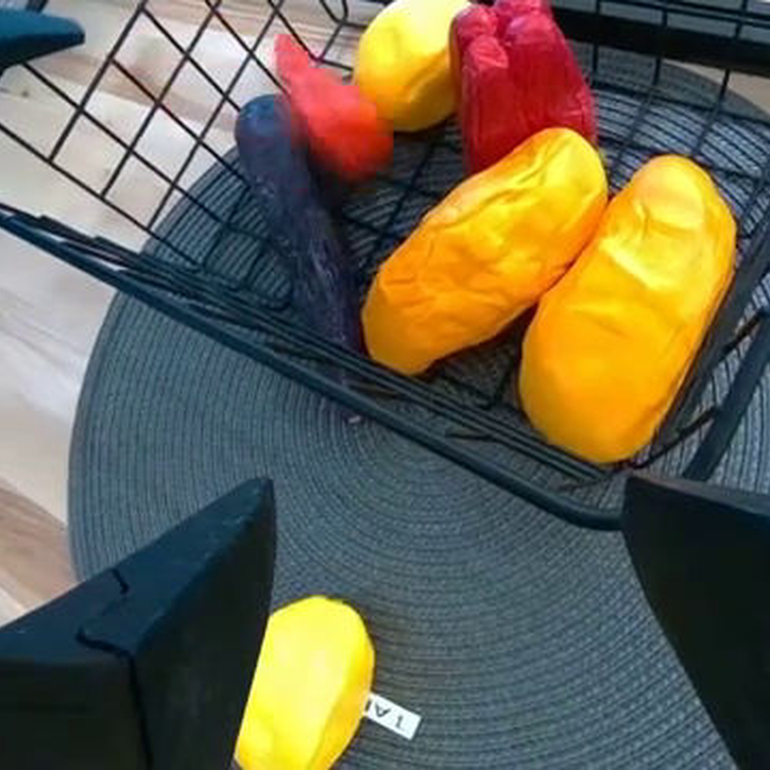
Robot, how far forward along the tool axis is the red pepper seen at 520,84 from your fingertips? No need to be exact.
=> 18 centimetres.
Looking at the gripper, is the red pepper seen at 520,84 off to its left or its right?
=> Right.
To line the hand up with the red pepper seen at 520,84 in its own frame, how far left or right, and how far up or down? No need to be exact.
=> 4 centimetres to the right; 7 centimetres up.
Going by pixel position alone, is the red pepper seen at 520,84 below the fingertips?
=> No.
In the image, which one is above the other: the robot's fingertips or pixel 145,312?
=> Pixel 145,312.
